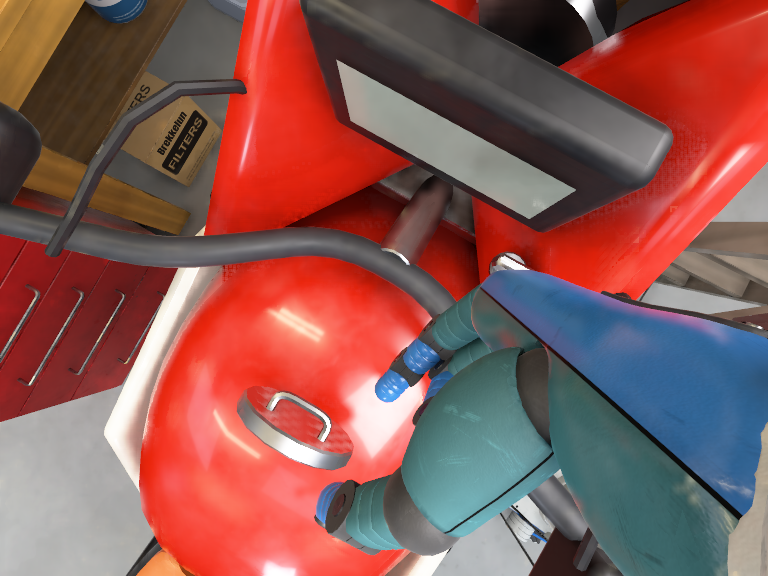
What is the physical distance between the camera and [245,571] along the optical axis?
13.81 inches

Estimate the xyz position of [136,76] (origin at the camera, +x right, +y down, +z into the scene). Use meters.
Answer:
(-0.870, -0.743, 1.298)

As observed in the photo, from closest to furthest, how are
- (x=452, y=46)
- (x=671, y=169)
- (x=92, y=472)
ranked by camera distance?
1. (x=452, y=46)
2. (x=671, y=169)
3. (x=92, y=472)

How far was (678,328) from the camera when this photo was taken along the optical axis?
6.2 centimetres

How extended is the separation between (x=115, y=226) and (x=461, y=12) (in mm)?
1408

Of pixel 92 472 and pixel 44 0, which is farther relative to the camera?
pixel 92 472

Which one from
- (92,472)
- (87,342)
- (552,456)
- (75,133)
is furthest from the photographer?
(92,472)

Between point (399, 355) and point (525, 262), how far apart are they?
5.85 inches

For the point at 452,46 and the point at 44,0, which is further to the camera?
the point at 44,0

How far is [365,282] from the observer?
0.34 meters

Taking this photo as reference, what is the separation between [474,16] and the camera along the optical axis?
31.0 centimetres

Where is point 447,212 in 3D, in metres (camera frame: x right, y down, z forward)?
(0.062, -0.073, 0.359)

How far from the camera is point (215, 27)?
66.69 inches

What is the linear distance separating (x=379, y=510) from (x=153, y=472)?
14.03 inches

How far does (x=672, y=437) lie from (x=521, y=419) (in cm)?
2.9

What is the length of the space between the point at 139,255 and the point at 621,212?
0.32m

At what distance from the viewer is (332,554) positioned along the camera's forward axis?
33.1cm

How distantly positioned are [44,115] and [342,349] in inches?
64.90

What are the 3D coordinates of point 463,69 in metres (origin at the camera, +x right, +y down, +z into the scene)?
(0.032, -0.089, 0.151)

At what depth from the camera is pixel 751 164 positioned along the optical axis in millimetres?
161

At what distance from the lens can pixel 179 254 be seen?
271 mm

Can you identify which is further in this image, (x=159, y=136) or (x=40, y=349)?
(x=159, y=136)

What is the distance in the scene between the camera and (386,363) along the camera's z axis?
330mm
